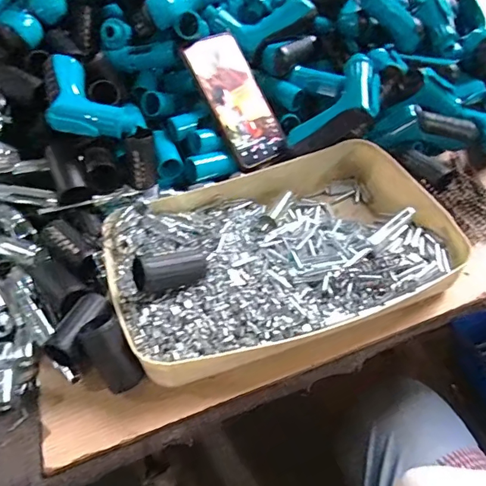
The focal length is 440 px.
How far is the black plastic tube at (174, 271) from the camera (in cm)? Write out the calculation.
Edges: (132, 275), (207, 265)
Actual size parallel to the image plane ≈ 6.8 cm
Apparent size = √((207 - 132)² + (275 - 265)²) = 76 px
Distance from the camera = focal length × actual size / apparent size = 440 × 6.8 / 76 = 39.4 cm
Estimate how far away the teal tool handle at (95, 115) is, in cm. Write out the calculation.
Edges: (51, 55), (145, 128)
Actual size parallel to the image plane ≈ 13.3 cm
Apparent size = √((145 - 51)² + (128 - 55)²) = 119 px
Distance from the camera = focal length × actual size / apparent size = 440 × 13.3 / 119 = 49.2 cm
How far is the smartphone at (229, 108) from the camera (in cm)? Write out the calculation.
Edges: (202, 38), (267, 163)
Actual size parallel to the image plane ≈ 17.3 cm
Apparent size = √((267 - 202)² + (163 - 38)²) = 141 px
Distance from the camera = focal length × actual size / apparent size = 440 × 17.3 / 141 = 54.0 cm
